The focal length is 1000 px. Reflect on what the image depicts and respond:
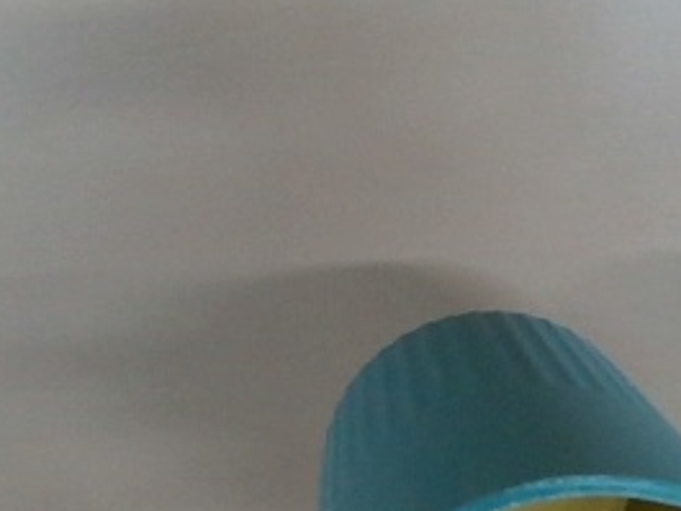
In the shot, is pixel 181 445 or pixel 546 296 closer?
pixel 546 296

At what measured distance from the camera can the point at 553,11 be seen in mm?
264

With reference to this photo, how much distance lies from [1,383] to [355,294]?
12.0 centimetres

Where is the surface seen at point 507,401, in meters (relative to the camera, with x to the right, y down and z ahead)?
(0.030, 0.027, 0.178)

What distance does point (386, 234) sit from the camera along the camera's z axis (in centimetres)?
28.6

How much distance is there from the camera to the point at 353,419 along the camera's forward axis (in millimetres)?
216

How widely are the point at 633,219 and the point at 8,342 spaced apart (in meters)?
0.19

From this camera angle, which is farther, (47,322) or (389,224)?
(47,322)

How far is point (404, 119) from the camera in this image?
277 mm

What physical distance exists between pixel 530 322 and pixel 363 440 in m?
0.07

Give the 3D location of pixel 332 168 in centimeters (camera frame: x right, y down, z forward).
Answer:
(-0.2, -2.4, 28.4)

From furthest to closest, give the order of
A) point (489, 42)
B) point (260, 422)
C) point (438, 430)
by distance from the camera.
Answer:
1. point (260, 422)
2. point (489, 42)
3. point (438, 430)

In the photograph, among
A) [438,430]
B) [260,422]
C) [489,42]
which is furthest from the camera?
[260,422]

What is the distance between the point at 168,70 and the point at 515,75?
9.6 cm

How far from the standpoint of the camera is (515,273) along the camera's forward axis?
282 mm

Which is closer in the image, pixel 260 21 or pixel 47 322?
pixel 260 21

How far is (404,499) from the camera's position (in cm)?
15.4

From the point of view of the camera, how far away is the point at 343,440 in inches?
8.27

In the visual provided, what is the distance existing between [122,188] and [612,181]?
14.0cm

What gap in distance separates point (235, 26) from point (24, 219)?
87 mm

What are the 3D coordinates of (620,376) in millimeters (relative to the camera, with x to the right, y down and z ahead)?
(67, 29, 233)

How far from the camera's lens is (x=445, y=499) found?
0.14 meters

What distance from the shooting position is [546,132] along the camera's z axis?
271mm
